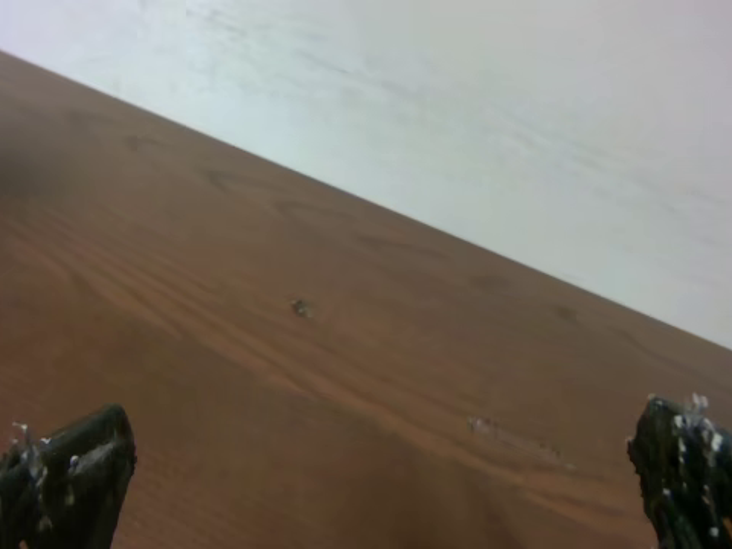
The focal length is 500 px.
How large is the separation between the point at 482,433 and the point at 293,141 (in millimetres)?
441

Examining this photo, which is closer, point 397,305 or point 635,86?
point 397,305

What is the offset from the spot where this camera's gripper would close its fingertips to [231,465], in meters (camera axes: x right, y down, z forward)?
(-0.076, 0.070, 0.177)

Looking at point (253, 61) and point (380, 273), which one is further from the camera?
point (253, 61)

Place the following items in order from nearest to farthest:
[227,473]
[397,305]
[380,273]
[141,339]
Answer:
1. [227,473]
2. [141,339]
3. [397,305]
4. [380,273]

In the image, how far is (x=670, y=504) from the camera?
83 mm

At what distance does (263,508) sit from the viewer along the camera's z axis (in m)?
0.256

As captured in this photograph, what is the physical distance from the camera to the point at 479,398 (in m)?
0.374

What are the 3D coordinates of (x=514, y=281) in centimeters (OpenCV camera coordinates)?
(16.8, 0.8, 55.6)

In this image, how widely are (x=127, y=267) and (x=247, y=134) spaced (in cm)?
31.8

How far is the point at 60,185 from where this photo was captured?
46.2 centimetres

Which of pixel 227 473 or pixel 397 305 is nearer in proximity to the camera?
pixel 227 473

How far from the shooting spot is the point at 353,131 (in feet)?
1.989

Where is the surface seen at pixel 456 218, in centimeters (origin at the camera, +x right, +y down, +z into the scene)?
(11.3, -6.9, 61.2)

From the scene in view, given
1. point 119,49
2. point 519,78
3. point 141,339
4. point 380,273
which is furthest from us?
point 119,49

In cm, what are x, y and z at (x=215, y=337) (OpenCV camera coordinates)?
(-10.6, 4.5, 35.3)

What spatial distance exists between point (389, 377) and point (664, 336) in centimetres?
36.6

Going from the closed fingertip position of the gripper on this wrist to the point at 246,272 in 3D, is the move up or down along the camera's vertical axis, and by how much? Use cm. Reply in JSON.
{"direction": "up", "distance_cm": 3.6}

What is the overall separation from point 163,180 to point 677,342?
1.939ft

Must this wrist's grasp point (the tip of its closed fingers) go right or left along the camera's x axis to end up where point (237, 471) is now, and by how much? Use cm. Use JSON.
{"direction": "left", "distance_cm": 7.2}

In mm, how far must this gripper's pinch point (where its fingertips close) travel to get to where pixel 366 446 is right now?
225

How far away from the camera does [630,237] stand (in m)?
0.556

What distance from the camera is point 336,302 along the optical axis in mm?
427

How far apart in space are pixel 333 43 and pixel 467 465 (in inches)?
18.71

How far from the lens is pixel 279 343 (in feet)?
1.197

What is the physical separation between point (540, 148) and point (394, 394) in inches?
13.63

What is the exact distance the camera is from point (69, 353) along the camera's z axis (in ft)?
1.005
